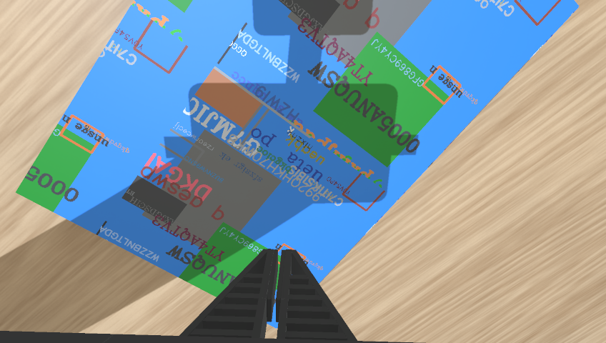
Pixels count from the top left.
Tell me which way, left or right, the TCP should go for the book. Tell me briefly.
Answer: Left.
Q: lateral offset of the spot at pixel (198,113) from the end effector's fingertips. [inches] Tell me briefly.
Answer: For the spot at pixel (198,113): 1.8 inches left.
Say how far the tool tip is from the spot at pixel (597,213). [inches] Tell me briefly.
Answer: About 10.0 inches from the spot at pixel (597,213).
